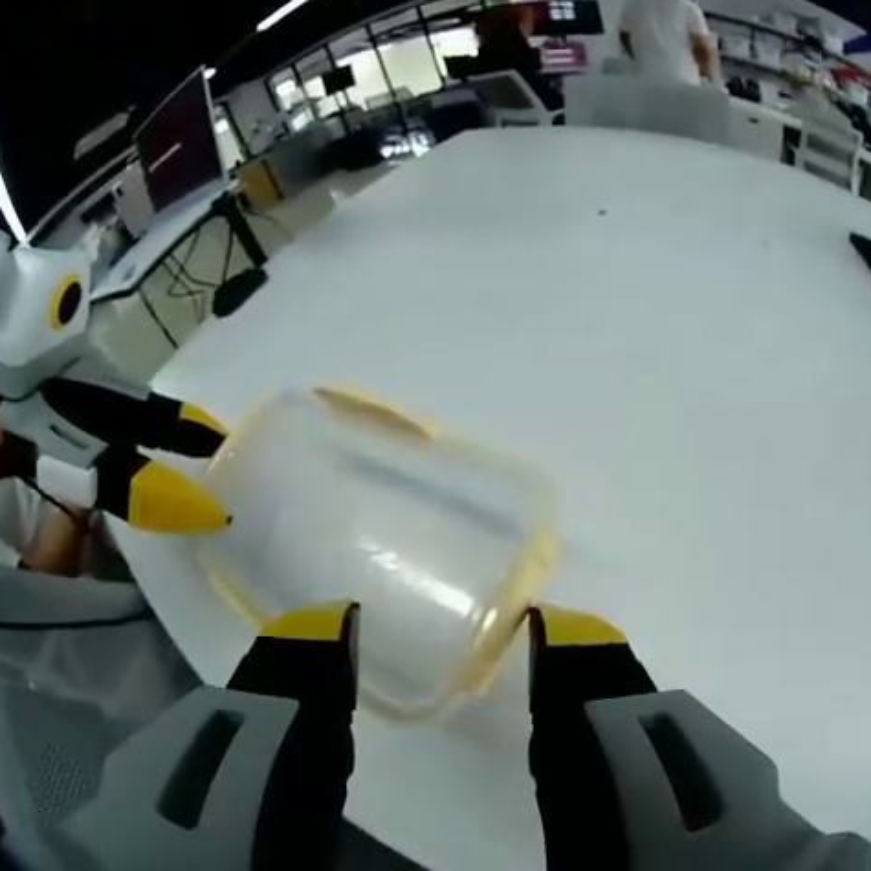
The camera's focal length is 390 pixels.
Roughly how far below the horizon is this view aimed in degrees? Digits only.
51
